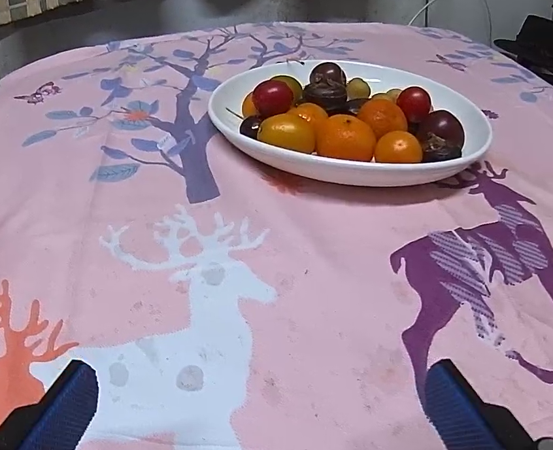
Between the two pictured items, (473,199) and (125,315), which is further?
(473,199)

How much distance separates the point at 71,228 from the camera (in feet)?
0.825

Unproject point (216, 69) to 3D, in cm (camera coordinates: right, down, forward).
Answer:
(-7.6, -20.1, 48.5)

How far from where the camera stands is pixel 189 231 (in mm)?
252

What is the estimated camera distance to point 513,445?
64 mm

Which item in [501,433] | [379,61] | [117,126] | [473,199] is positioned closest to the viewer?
[501,433]

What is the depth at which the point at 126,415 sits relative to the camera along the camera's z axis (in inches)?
6.10

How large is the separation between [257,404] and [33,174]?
27.9 centimetres

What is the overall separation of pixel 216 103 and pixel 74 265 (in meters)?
0.190

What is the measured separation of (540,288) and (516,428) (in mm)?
184

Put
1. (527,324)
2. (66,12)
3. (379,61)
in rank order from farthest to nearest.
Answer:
(66,12), (379,61), (527,324)

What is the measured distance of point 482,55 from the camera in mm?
605

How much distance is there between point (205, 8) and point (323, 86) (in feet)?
2.756

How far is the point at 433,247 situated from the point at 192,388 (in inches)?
6.51

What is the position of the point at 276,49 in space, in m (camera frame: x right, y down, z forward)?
(0.001, -0.253, 0.540)

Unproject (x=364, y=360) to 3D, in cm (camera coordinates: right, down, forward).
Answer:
(4.3, 6.4, 18.2)

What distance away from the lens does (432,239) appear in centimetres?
24.6

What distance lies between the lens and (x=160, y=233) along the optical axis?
0.821 ft

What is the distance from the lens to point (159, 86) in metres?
0.452

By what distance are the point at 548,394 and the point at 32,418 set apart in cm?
21.7

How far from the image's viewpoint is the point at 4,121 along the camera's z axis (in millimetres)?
395

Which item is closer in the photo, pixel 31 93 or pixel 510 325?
pixel 510 325

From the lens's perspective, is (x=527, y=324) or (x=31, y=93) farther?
(x=31, y=93)
